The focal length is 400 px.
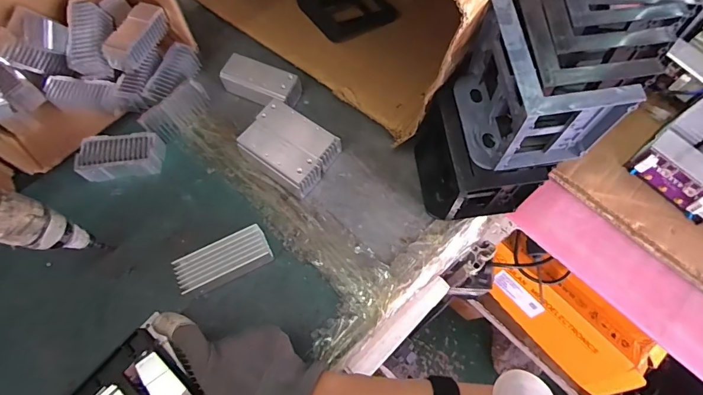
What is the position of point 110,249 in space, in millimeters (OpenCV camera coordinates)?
(-291, 63, 481)

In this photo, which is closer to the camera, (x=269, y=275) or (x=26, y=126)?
(x=269, y=275)

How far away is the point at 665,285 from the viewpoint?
449 millimetres

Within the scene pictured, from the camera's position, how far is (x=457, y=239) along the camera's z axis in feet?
1.572

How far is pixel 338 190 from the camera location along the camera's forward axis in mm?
501

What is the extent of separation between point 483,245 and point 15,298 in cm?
57.0

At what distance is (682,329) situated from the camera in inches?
17.03

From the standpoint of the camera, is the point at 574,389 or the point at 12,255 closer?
the point at 12,255

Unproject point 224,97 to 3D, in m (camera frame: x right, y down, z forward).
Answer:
(-0.178, -0.140, 0.559)

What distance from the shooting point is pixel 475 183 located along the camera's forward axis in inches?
15.53

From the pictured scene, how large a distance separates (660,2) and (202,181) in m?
0.499

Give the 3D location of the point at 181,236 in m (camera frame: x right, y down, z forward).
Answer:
(-0.207, 0.047, 0.486)

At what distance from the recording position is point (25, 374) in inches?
17.35

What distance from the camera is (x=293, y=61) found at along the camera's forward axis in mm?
565

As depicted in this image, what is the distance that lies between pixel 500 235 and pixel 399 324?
19.3 cm

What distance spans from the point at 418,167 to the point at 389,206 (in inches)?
2.56

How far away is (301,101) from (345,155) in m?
0.104

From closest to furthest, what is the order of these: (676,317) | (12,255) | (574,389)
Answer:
(676,317) < (12,255) < (574,389)

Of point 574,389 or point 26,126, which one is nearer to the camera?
point 26,126

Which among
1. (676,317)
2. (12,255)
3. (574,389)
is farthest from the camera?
(574,389)

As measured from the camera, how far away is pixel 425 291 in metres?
0.511

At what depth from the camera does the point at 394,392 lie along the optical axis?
32.7 cm

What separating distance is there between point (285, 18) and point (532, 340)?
0.747 metres
